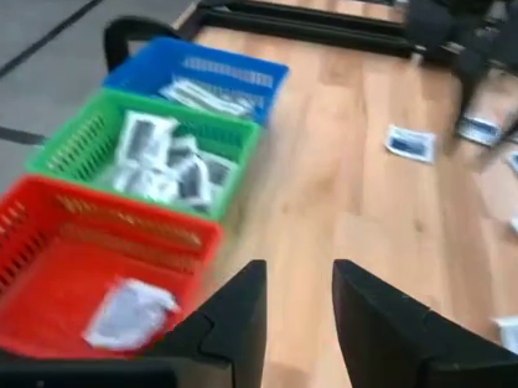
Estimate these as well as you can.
How far are the fingers' ends from the red bin at pixel (x=52, y=263)?
a. 45.6 centimeters
b. 25.5 centimeters
=> b.
